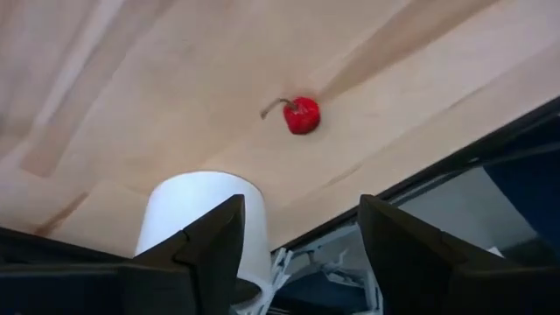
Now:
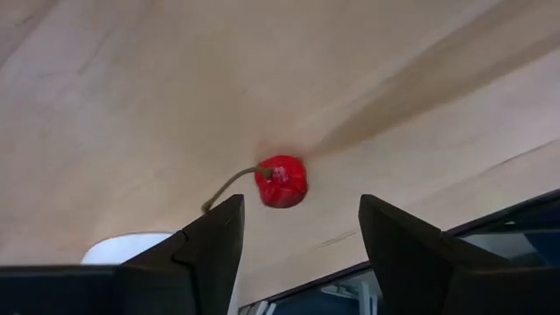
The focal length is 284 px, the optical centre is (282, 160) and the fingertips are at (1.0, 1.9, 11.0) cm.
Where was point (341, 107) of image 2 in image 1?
[341, 58]
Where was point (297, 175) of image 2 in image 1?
[313, 109]
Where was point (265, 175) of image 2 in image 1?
[292, 107]
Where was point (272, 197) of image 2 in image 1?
[296, 124]
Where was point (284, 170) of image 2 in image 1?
[304, 105]
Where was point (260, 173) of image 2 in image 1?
[289, 105]
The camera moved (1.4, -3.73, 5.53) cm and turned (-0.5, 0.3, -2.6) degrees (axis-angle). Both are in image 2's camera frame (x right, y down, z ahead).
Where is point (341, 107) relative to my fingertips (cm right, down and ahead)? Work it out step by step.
Match in image 1: (341, 58)
Lens distortion: small
With the camera's turn undone = (341, 58) rotated by (0.5, -0.3, 2.6) degrees = (344, 58)
Shift in y = 58 − 107 = -49 px
Pixels from centre = 58 − 160 = -102 px
Depth = (focal length × move down − pixels from centre × move ahead) / shift = (284 × (-3.73) − (-102) × 5.53) / (-49) = (-1059.32 − (-564.06)) / (-49) = -495.26 / (-49) = 10.1 cm
Right of the camera = (x − centre x) × depth / focal length = (341 − 282) × 10.1 / 284 = 2.1 cm
Down from the camera = (y − centre y) × depth / focal length = (107 − 160) × 10.1 / 284 = -1.9 cm
From the fingertips = (right, down, depth) − fingertips = (2.1, -1.9, 10.1) − (1.0, 1.9, 11.0) = (1.1, -3.8, -0.9) cm
Is that point where the fingertips would close? no
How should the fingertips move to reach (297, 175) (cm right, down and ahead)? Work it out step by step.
Match in image 1: (313, 109)
Lens distortion: small
With the camera's turn undone = (313, 109) rotated by (0.5, -0.3, 2.6) degrees = (314, 108)
Shift in y = 108 − 175 = -67 px
Pixels from centre = 108 − 160 = -52 px
Depth = (focal length × move down − pixels from centre × move ahead) / shift = (284 × (-3.73) − (-52) × 5.53) / (-67) = (-1059.32 − (-287.56)) / (-67) = -771.76 / (-67) = 11.5 cm
Right of the camera = (x − centre x) × depth / focal length = (297 − 282) × 11.5 / 284 = 0.6 cm
Down from the camera = (y − centre y) × depth / focal length = (175 − 160) × 11.5 / 284 = 0.6 cm
From the fingertips = (right, down, depth) − fingertips = (0.6, 0.6, 11.5) − (1.0, 1.9, 11.0) = (-0.4, -1.3, 0.5) cm
Is that point where the fingertips would close? maybe
